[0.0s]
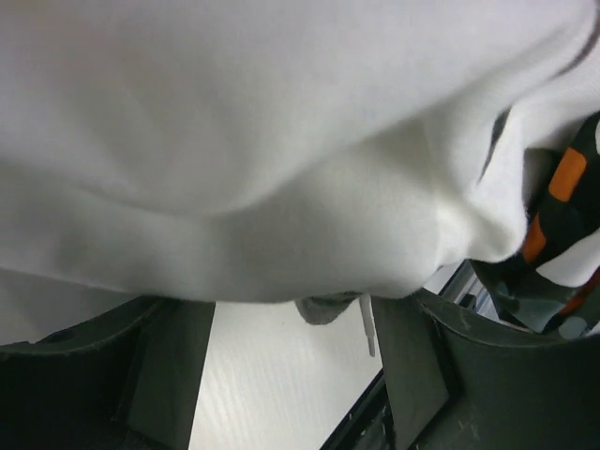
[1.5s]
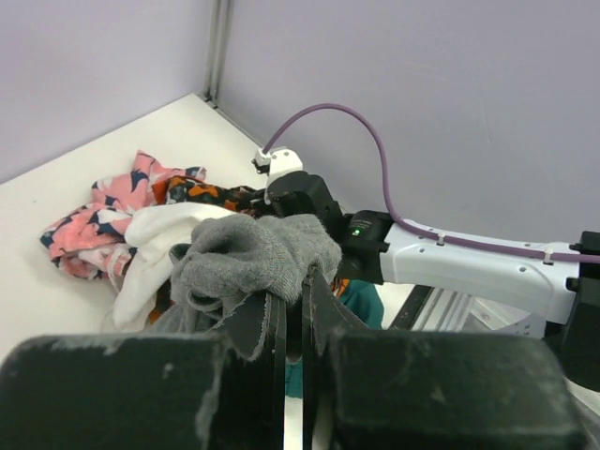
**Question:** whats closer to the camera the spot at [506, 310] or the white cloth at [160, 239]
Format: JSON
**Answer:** {"result": "white cloth at [160, 239]"}

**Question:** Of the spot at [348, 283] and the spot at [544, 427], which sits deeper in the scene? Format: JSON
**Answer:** {"result": "spot at [348, 283]"}

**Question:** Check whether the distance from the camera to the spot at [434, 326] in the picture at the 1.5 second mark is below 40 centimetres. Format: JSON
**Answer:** {"result": false}

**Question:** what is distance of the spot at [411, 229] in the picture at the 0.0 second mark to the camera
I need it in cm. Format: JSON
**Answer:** {"result_cm": 8.4}

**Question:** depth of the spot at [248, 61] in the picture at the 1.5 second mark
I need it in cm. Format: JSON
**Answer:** {"result_cm": 83.2}

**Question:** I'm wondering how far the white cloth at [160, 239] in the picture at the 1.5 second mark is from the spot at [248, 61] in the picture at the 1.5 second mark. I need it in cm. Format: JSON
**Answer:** {"result_cm": 52.0}

